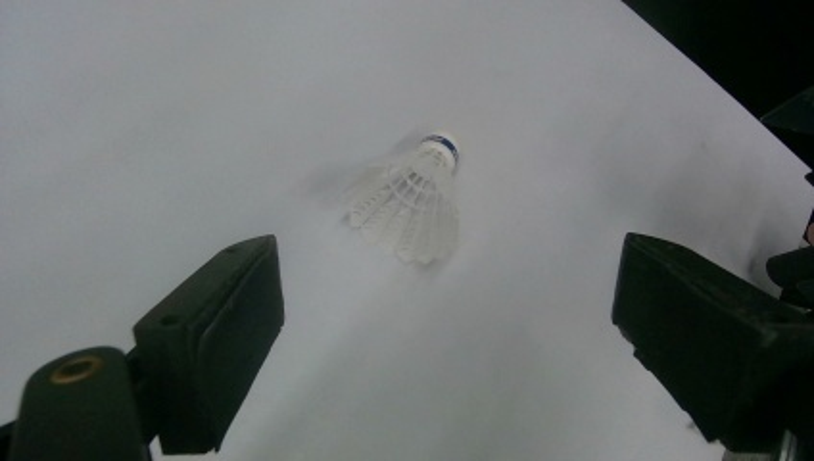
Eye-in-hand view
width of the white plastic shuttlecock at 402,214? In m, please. About 0.06 meters, judging by the image.
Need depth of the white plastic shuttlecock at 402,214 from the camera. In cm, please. I'd say 25 centimeters.
